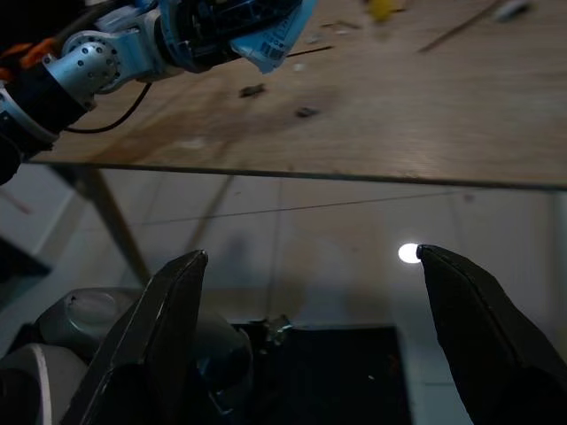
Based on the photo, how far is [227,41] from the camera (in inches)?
11.57

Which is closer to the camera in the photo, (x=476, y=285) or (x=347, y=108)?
(x=476, y=285)

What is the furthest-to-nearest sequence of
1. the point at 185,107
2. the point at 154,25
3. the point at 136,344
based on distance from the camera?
the point at 185,107
the point at 154,25
the point at 136,344

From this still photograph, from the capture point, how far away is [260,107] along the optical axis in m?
0.41

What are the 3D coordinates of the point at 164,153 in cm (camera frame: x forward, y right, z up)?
(39.5, -13.1, 6.0)

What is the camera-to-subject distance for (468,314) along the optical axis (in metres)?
0.08

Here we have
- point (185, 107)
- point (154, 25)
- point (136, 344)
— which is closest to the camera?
point (136, 344)

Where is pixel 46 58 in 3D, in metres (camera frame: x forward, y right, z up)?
(0.308, -0.204, 0.128)

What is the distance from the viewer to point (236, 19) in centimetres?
27.8

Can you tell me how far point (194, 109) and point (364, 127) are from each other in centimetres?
21.2

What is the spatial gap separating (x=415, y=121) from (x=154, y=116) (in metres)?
0.31

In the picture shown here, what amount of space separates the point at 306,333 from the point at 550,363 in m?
0.83

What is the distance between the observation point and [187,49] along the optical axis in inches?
12.05

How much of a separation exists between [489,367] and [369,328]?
2.800 feet

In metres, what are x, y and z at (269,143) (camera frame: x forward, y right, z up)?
(0.366, -0.014, 0.065)

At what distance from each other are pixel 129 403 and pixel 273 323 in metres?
0.82

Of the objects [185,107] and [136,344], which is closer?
[136,344]

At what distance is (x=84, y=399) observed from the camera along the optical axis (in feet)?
0.20

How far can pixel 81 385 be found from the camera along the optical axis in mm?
62

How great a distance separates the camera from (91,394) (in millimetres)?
60

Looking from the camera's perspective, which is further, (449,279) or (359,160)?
(359,160)

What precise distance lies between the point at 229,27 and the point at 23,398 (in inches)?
12.97

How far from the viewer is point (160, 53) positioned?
1.061ft
